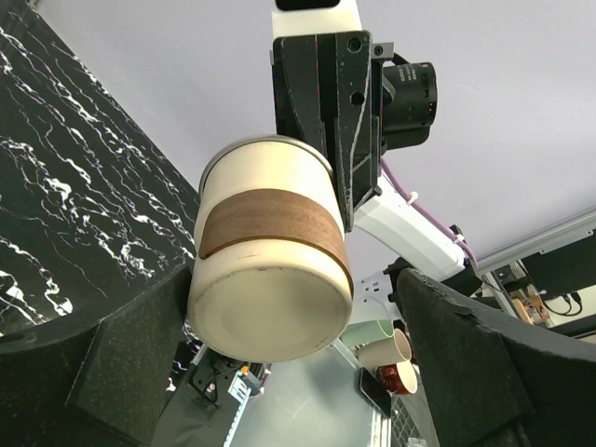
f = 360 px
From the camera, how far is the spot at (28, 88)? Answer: I'd estimate 61.7 cm.
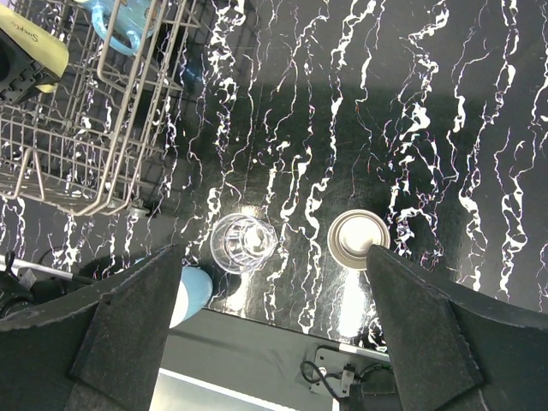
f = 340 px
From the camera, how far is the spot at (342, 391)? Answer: I'd estimate 49.2 cm.
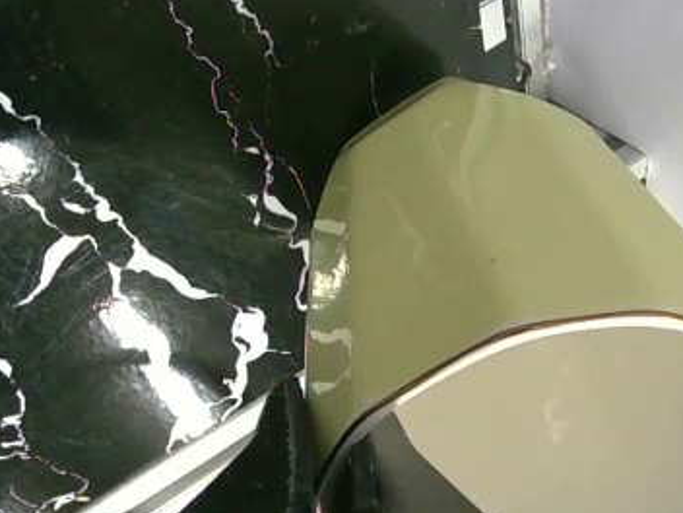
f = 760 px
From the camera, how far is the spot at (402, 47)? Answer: I'd estimate 19.9 cm.
